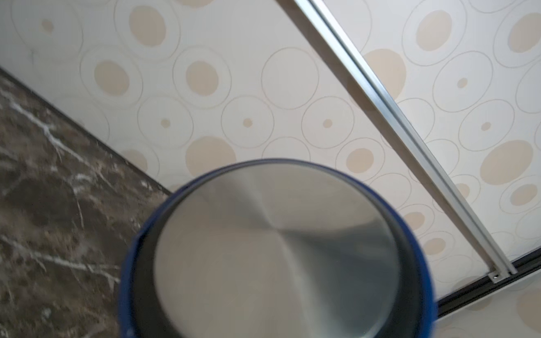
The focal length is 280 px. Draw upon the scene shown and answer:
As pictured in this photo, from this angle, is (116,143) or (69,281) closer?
(69,281)

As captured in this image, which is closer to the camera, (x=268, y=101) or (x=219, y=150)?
(x=268, y=101)

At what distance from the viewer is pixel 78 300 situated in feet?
1.096

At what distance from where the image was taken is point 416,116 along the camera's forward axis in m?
0.540

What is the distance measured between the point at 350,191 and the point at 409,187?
0.626 metres

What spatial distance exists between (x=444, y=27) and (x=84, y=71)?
62.1 centimetres

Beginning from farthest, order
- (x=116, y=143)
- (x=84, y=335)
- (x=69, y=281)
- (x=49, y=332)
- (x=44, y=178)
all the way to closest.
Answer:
(x=116, y=143) → (x=44, y=178) → (x=69, y=281) → (x=84, y=335) → (x=49, y=332)

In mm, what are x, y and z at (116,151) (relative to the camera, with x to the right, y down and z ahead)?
(-309, -33, 555)

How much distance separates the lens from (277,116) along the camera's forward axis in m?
0.537

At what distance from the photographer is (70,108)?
0.512 m

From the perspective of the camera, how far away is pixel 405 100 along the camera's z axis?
0.523 meters

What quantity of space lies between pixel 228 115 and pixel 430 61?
1.235 ft

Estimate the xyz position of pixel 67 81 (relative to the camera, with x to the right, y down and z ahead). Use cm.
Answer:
(-35.9, -14.5, 49.0)

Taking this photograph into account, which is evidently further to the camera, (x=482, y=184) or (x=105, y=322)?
(x=482, y=184)

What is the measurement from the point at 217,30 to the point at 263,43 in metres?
0.079

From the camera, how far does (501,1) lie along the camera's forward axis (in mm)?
446

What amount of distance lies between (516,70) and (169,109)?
641 millimetres

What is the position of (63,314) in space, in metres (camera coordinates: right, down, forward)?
(-0.236, 0.155, 0.314)

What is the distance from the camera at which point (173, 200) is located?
0.077 meters

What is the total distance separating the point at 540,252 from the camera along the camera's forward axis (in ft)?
2.301

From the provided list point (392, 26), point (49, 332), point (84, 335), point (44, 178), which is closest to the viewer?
point (49, 332)

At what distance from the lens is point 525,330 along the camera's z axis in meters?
0.668

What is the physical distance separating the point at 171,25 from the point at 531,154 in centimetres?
75.6
